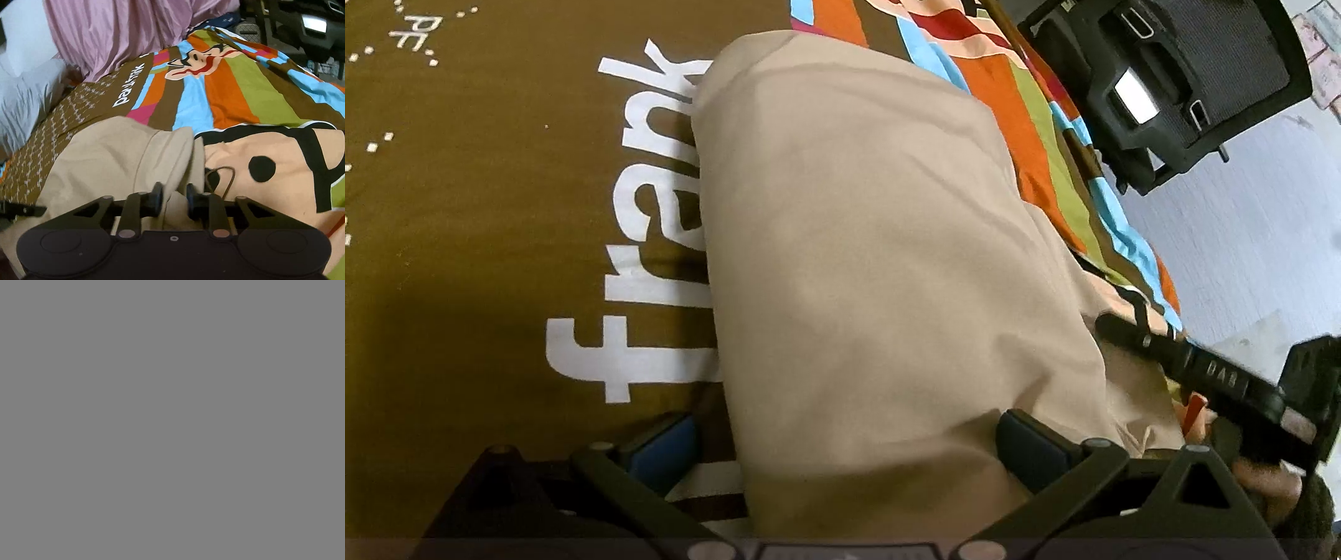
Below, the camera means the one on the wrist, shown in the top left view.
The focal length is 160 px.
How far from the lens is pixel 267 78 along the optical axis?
0.297 meters

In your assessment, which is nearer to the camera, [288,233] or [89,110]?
[288,233]

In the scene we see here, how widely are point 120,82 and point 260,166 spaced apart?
28.38 inches

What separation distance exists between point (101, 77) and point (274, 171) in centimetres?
101.8

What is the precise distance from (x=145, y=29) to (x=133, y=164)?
1208 mm

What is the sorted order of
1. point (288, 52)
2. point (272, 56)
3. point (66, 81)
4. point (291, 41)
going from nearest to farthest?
1. point (272, 56)
2. point (291, 41)
3. point (288, 52)
4. point (66, 81)

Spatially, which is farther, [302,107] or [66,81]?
[66,81]

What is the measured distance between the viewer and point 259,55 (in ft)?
1.154

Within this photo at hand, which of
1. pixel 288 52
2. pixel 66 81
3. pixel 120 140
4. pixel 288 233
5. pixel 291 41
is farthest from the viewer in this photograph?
pixel 66 81

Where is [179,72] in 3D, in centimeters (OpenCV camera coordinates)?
(2.1, -27.9, 54.4)

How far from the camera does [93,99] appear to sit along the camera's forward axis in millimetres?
644

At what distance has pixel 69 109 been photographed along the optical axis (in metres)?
0.660

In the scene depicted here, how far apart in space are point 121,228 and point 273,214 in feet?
0.232

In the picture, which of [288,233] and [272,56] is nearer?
[288,233]

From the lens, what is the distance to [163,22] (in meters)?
0.953

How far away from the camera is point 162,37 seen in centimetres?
103.0

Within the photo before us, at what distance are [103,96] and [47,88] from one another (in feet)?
1.744

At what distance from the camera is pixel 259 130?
8.47 inches

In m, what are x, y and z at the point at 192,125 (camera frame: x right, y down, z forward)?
(0.035, -0.045, 0.304)

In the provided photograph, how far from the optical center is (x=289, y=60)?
29.2 cm

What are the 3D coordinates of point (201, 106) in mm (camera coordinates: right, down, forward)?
(59, -92, 340)

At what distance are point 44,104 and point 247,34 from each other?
4.411 feet

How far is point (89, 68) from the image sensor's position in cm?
111.3
